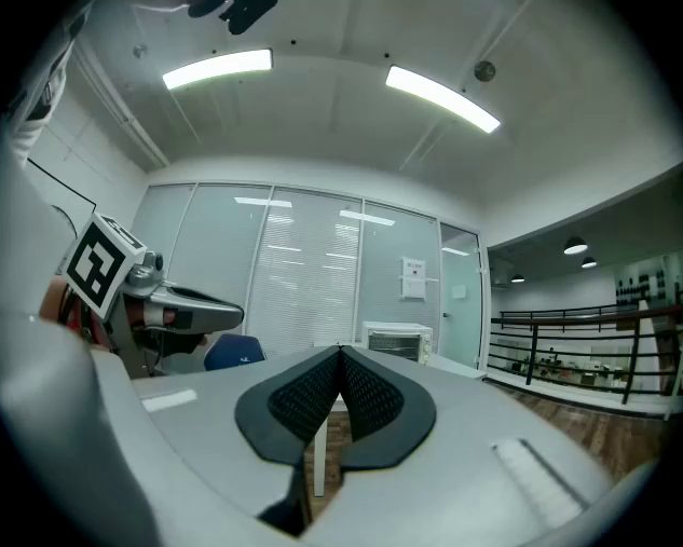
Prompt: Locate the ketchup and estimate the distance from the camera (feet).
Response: no ketchup in view

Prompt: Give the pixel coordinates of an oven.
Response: [397, 341]

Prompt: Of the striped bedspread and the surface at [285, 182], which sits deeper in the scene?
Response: not found

